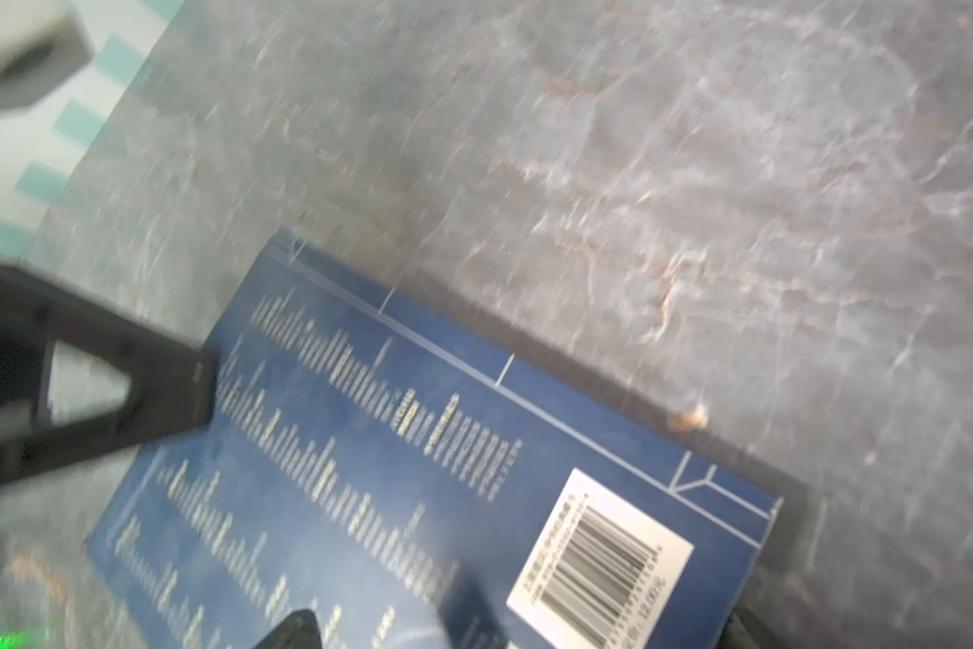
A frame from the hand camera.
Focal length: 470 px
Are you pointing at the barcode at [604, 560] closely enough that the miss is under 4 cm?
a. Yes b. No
a. Yes
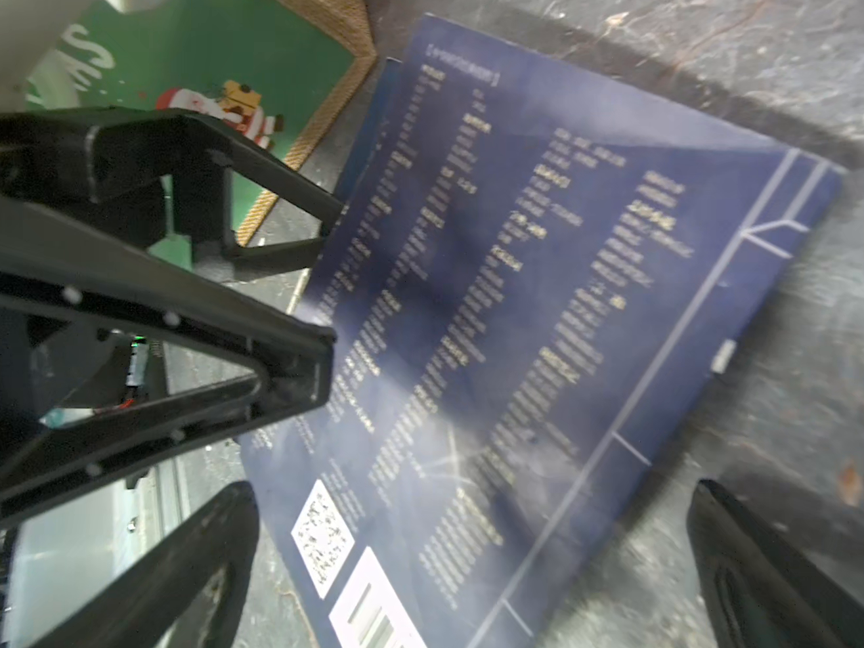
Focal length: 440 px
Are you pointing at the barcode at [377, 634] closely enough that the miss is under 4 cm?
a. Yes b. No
b. No
